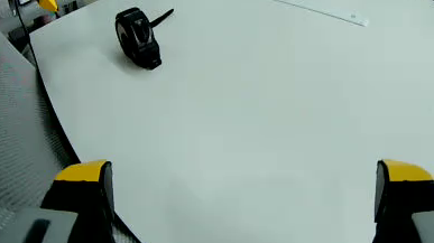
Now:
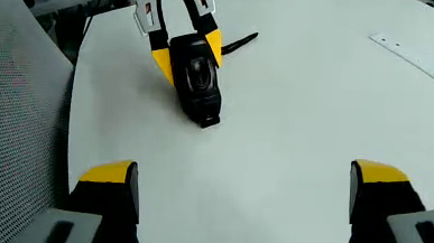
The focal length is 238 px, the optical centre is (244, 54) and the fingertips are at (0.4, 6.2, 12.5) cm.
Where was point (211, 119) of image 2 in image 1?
[156, 61]
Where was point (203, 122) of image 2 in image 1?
[150, 65]
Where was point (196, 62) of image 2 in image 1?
[138, 21]
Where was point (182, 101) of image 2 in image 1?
[130, 56]
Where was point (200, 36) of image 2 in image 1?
[137, 9]
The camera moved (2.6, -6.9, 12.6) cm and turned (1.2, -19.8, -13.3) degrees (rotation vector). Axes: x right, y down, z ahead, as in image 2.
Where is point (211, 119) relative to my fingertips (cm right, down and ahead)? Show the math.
In image 1: (156, 61)
Lens distortion: small
With the camera's turn undone = (156, 61) rotated by (-1.2, 19.8, 13.3) degrees = (241, 55)
Disparity in y = 55 - 119 = -64 px
Pixels from centre = 55 - 54 = 1 px
Depth = (focal length * move down - pixels from centre * move ahead) / disparity = (238 * (-6.9) - 1 * 12.6) / (-64) = (-1642.2 - 12.6) / (-64) = -1654.8 / (-64) = 25.9 cm
Right of the camera: about -3.7 cm
Down from the camera: about 7.2 cm
From the fingertips = (right, down, depth) - fingertips = (-3.7, 7.2, 25.9) - (0.4, 6.2, 12.5) = (-4.1, 1.0, 13.4) cm
Is that point where the fingertips would close? no
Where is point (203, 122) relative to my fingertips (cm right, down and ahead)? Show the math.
In image 1: (150, 65)
Lens distortion: small
With the camera's turn undone = (150, 65) rotated by (-1.2, 19.8, 13.3) degrees = (235, 58)
Disparity in y = 58 - 122 = -64 px
Pixels from centre = 58 - 54 = 4 px
Depth = (focal length * move down - pixels from centre * move ahead) / disparity = (238 * (-6.9) - 4 * 12.6) / (-64) = (-1642.2 - 50.4) / (-64) = -1692.6 / (-64) = 26.4 cm
Right of the camera: about -4.7 cm
Down from the camera: about 7.8 cm
From the fingertips = (right, down, depth) - fingertips = (-4.7, 7.8, 26.4) - (0.4, 6.2, 12.5) = (-5.1, 1.6, 13.9) cm
Is that point where the fingertips would close? no
